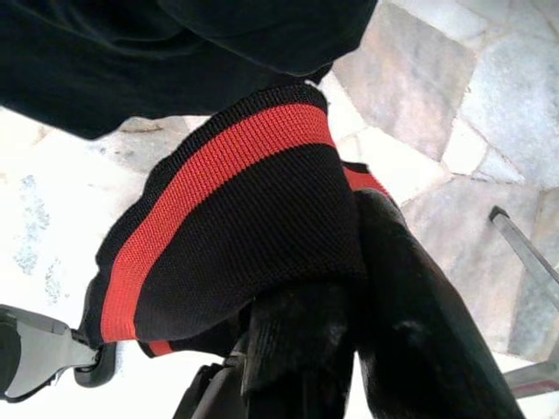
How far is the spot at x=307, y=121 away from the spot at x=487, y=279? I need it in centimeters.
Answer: 76.1 centimeters
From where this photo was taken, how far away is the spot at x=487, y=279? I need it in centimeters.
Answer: 69.6 centimeters
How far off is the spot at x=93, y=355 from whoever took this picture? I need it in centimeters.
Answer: 64.8 centimeters
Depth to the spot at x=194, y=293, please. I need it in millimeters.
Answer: 75 millimeters
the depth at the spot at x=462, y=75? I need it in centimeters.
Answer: 75.5 centimeters
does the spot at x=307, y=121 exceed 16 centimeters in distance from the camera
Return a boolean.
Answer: false
